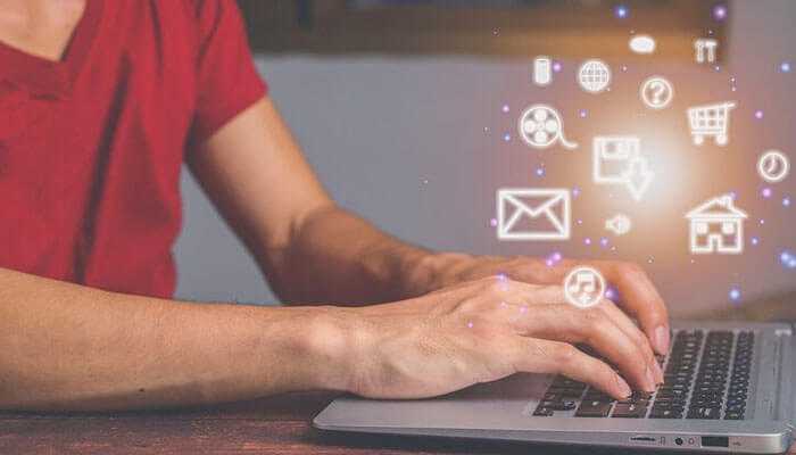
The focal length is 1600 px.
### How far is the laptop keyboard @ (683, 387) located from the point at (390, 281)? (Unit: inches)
approximately 10.5 inches

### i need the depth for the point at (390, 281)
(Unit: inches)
approximately 39.8 inches

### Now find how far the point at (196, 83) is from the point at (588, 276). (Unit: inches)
approximately 14.3 inches

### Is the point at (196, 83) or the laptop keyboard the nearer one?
the laptop keyboard

